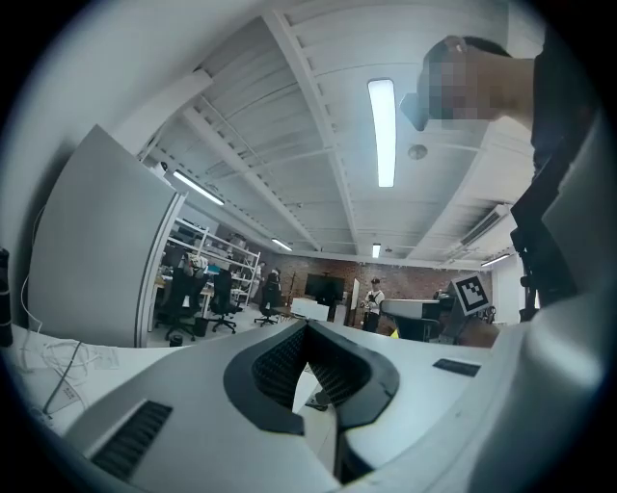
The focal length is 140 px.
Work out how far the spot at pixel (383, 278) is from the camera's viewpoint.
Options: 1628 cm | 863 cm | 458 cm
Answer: 458 cm
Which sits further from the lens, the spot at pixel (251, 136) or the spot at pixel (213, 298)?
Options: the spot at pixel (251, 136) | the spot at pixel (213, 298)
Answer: the spot at pixel (213, 298)
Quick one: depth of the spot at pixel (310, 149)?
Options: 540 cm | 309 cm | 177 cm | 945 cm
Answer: 177 cm
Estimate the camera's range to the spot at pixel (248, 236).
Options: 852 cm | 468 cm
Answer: 468 cm
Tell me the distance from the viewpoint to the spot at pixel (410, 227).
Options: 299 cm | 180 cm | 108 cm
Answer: 299 cm
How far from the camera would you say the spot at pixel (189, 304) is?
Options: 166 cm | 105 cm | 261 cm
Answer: 166 cm
